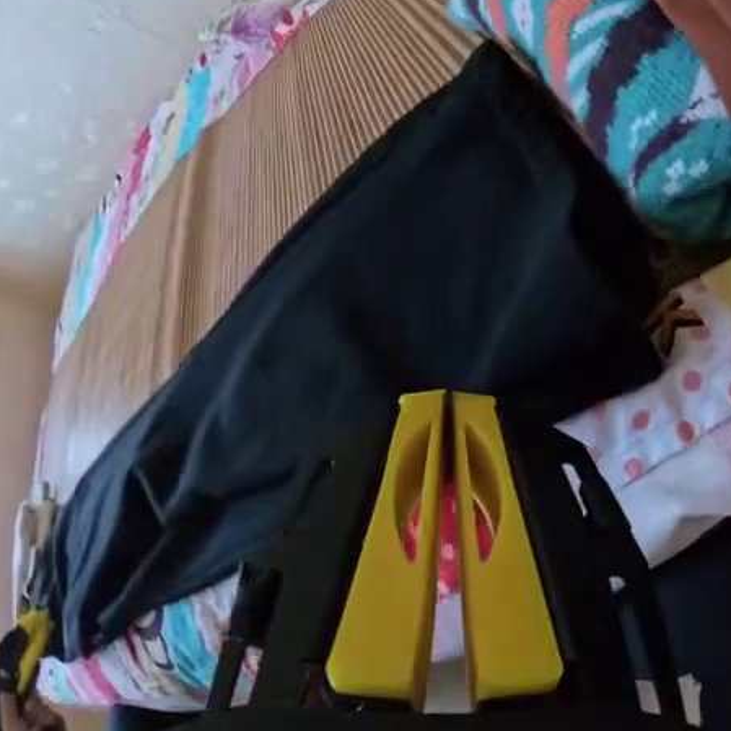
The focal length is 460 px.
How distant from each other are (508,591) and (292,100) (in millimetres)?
789

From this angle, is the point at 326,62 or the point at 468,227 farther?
the point at 326,62

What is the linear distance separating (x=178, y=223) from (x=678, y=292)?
0.873 metres

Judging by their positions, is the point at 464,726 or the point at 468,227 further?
the point at 468,227

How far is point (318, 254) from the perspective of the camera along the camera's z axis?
384 mm

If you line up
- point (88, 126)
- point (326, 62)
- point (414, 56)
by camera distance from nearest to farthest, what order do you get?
1. point (414, 56)
2. point (326, 62)
3. point (88, 126)

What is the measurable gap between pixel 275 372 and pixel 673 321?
28.7cm

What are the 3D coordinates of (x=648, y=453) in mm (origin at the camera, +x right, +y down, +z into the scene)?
(134, 40, 187)

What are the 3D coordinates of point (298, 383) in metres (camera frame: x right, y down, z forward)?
(-0.051, 0.013, 0.351)

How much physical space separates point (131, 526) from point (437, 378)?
43.0 centimetres

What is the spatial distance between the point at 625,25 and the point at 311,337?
0.957ft

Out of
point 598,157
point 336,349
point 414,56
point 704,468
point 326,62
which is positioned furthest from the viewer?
point 326,62

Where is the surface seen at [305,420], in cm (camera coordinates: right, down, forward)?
(-4.5, 4.0, 33.8)

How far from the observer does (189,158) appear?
1.004m

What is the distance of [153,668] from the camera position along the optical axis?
461 mm

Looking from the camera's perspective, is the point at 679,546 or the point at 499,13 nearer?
the point at 679,546

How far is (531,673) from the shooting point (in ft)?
0.174

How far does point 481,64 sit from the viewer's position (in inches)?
12.95

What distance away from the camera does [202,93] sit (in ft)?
4.134

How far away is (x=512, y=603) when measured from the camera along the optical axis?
0.063 meters

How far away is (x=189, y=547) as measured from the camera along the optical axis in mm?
421

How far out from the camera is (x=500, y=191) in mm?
287

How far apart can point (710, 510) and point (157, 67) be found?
207.9 cm
